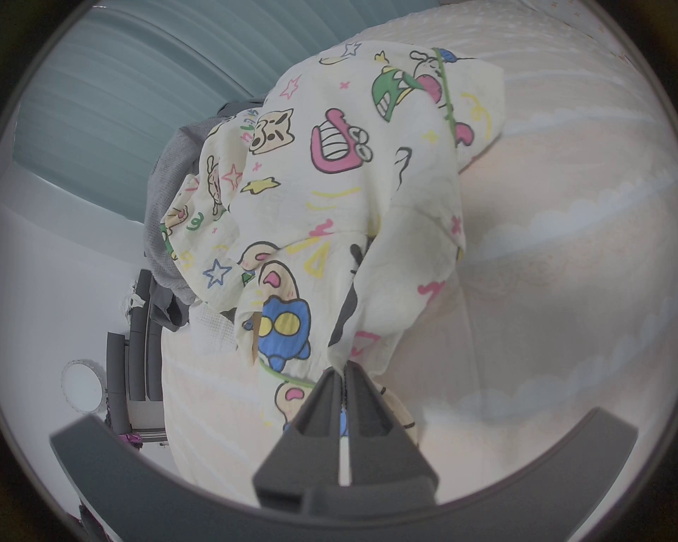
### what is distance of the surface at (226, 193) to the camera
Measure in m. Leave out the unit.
0.138

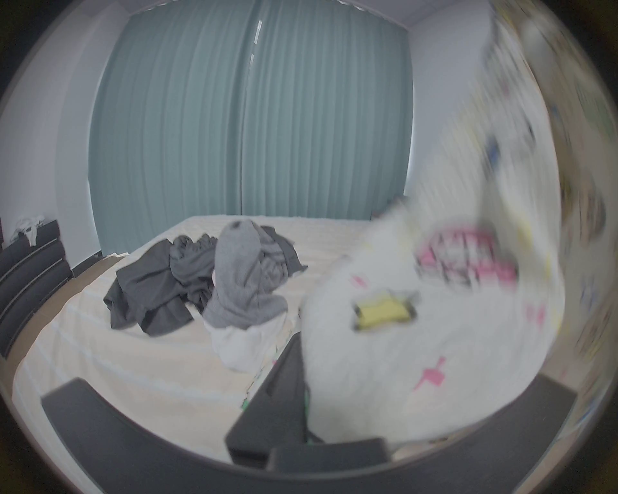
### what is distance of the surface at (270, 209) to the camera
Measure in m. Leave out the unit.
1.389

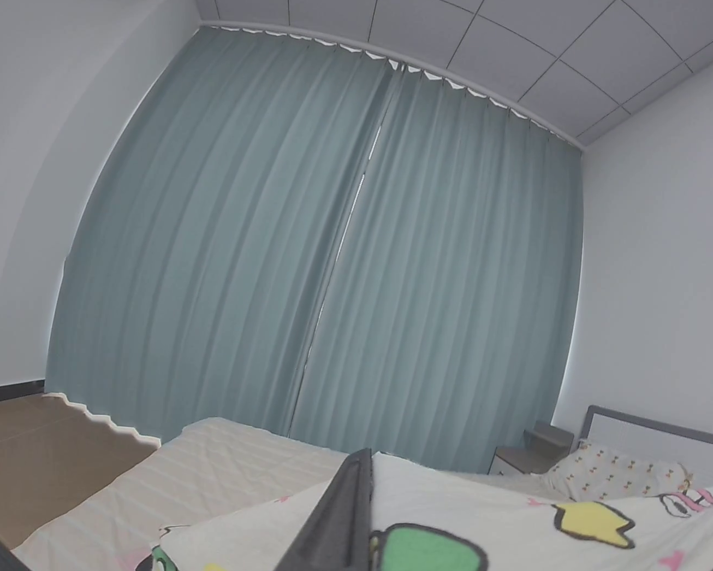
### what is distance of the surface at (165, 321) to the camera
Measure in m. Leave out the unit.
1.369

